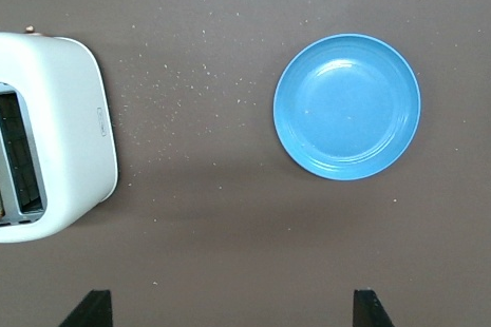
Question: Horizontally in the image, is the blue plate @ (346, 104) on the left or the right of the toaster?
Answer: Right

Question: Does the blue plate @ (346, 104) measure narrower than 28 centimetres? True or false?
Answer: True

